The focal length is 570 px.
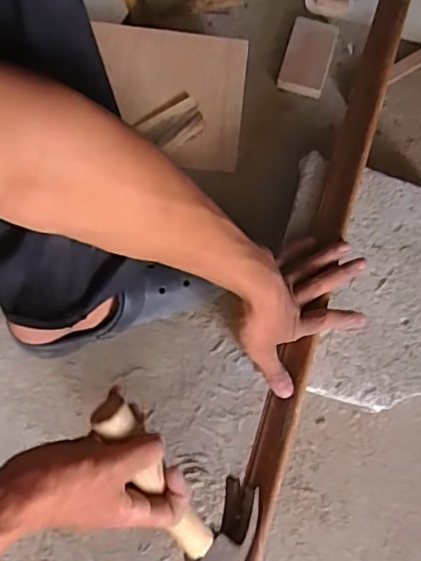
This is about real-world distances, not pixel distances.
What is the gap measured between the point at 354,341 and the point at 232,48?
36.9 cm

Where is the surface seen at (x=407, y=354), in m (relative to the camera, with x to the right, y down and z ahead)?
(0.204, 0.076, 0.579)

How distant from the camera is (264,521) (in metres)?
0.53

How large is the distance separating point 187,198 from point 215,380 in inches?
13.50

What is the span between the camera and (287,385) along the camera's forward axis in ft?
1.81

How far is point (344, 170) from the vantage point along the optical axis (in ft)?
1.95

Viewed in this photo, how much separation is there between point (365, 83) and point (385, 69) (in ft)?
0.09

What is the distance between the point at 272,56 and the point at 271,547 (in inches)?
22.97

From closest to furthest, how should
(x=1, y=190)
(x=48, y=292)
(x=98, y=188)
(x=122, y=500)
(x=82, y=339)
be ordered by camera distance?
(x=1, y=190) → (x=98, y=188) → (x=122, y=500) → (x=48, y=292) → (x=82, y=339)

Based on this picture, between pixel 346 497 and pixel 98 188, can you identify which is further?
pixel 346 497

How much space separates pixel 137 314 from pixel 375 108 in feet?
1.09

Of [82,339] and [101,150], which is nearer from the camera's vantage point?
[101,150]

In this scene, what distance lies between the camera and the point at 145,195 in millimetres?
328

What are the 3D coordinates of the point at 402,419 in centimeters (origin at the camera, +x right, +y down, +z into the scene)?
(21.6, 15.6, 63.2)

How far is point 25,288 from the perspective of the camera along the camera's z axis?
0.50 meters

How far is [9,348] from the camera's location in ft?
2.23

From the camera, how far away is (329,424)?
637mm

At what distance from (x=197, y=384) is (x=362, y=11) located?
524mm

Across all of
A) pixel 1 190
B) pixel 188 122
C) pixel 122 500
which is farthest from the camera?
pixel 188 122

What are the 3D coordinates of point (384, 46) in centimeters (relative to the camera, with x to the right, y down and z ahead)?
(19.6, -26.3, 62.5)

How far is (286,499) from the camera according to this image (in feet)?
2.05

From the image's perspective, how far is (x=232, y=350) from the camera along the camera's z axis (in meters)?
0.66

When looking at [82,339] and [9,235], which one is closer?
[9,235]
